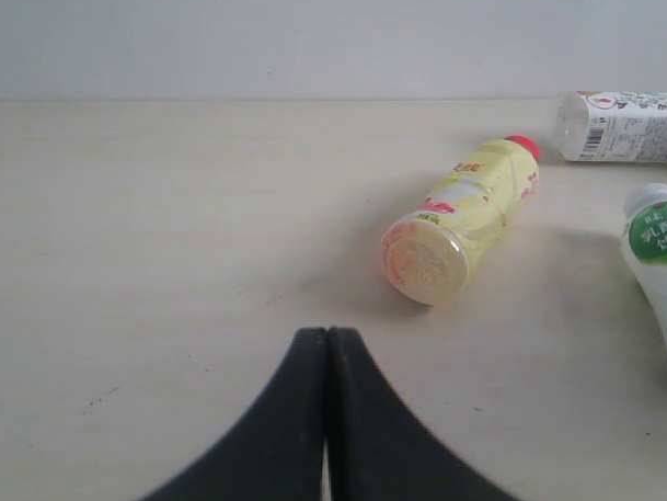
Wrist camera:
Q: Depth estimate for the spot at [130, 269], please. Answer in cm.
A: 39.8 centimetres
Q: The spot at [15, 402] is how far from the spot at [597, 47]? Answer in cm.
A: 68.4 centimetres
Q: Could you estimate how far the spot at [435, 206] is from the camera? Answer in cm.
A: 34.7 centimetres
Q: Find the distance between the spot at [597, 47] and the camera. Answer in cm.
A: 64.7 centimetres
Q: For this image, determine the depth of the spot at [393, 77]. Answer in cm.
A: 64.9 centimetres
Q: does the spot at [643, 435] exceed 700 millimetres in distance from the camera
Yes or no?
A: no
